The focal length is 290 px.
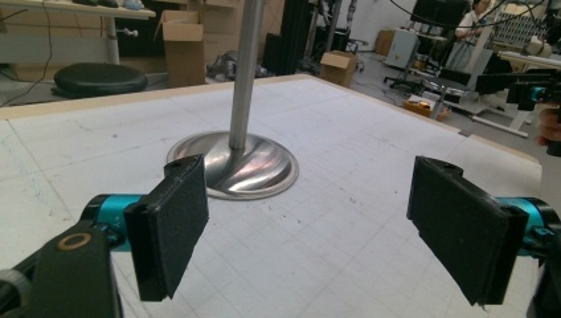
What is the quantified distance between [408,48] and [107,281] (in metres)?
4.21

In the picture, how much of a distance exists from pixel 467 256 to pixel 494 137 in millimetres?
2934

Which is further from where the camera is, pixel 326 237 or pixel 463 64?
pixel 463 64

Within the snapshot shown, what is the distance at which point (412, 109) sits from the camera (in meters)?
2.53

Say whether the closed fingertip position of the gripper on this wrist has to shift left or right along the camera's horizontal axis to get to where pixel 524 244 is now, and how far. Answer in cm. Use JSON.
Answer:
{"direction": "right", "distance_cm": 4.9}

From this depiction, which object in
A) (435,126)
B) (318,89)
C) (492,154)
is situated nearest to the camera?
(492,154)

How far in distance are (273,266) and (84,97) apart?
1.13 meters

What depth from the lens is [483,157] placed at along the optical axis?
1.548 ft

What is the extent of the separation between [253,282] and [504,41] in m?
3.63

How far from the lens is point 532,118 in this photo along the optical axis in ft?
10.05

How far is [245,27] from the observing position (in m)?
0.26

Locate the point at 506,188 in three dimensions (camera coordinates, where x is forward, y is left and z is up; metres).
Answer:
(0.385, -0.305, -0.040)

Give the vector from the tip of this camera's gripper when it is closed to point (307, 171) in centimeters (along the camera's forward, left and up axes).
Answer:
(22.6, -2.2, -0.8)

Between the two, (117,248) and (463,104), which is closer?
(117,248)

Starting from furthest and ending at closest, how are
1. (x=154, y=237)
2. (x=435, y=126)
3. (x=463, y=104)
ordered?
(x=463, y=104)
(x=435, y=126)
(x=154, y=237)

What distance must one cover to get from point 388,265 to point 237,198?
143mm

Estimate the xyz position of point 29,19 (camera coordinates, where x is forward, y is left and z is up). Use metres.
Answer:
(1.677, 1.472, 0.819)

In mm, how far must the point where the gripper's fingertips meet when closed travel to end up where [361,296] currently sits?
137

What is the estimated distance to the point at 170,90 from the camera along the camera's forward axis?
1.634 ft

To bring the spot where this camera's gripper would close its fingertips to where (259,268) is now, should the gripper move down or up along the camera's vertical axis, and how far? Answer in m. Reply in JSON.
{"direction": "down", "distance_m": 0.073}

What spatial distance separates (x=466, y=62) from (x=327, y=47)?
1.48 metres

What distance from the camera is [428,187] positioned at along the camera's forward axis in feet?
0.31

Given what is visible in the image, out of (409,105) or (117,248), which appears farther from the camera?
(409,105)

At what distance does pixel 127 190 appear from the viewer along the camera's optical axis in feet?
0.86

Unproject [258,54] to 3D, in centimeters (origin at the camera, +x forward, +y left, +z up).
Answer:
(315.0, 24.1, 113.9)

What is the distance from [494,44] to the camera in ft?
9.35

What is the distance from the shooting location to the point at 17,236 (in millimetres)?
201
